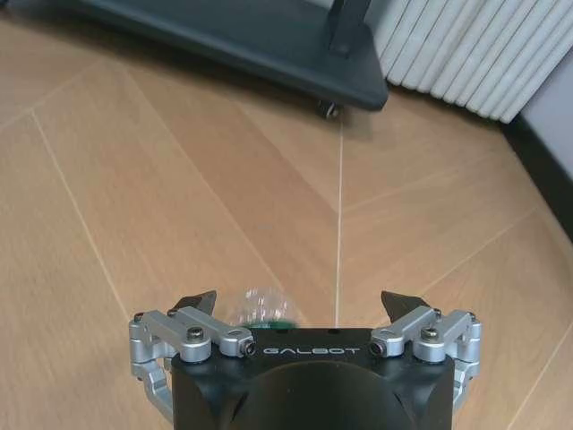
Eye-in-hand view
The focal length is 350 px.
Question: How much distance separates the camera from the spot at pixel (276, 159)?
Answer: The spot at pixel (276, 159) lies at roughly 50.9 cm from the camera.

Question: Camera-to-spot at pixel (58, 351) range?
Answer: Judging by eye, the spot at pixel (58, 351) is 26.3 cm from the camera.

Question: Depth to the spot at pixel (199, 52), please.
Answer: From the lens, the spot at pixel (199, 52) is about 53.0 cm away.

